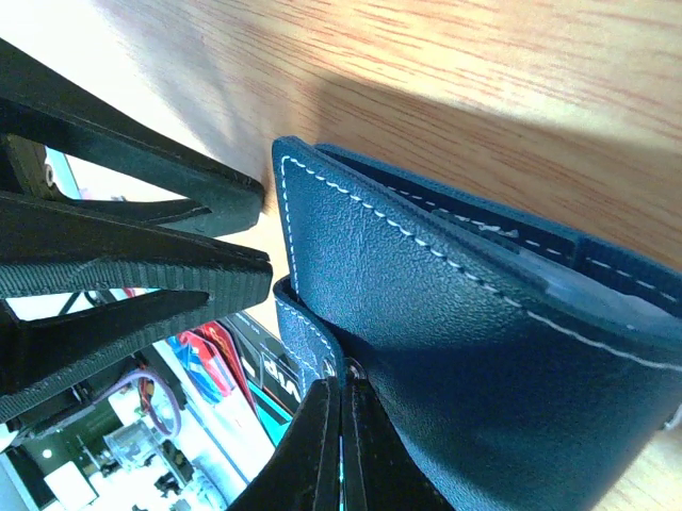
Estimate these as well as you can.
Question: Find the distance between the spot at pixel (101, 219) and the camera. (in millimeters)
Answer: 81

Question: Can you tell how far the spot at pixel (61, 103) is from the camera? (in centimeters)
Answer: 9.2

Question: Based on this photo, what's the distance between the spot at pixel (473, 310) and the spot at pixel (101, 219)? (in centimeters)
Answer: 7.0

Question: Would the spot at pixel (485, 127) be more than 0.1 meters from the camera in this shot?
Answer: No

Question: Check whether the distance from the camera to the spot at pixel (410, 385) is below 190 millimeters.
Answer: Yes

